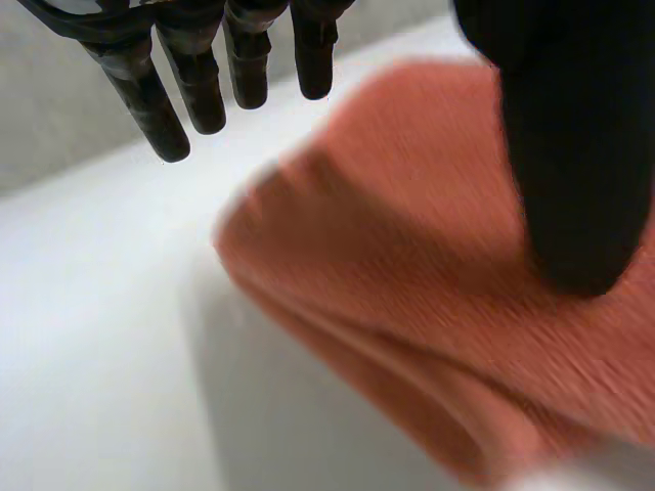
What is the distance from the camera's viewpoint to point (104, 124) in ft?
1.948

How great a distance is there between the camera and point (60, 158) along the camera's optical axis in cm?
59.1

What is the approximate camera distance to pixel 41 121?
0.560 meters

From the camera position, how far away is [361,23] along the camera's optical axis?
68.4 cm

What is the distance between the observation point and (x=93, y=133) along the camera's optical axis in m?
0.593

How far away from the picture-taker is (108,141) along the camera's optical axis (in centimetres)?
60.7

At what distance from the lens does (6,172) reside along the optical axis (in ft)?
1.865

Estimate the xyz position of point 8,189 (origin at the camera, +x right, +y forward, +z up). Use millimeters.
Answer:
(-465, 579, 86)

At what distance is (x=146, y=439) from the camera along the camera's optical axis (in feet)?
0.988
